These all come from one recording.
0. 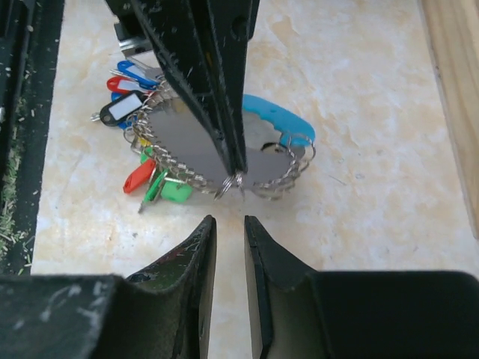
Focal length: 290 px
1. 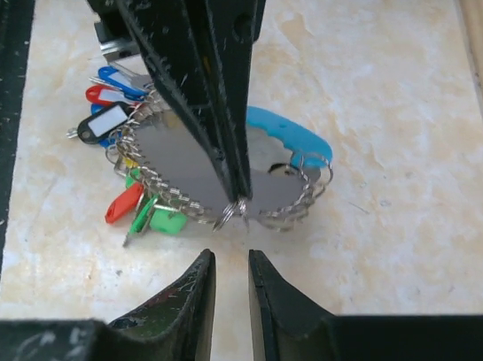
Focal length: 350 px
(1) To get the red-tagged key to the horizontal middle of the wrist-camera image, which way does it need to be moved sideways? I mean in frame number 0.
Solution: Right
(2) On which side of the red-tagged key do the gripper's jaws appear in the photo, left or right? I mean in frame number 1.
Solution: Right
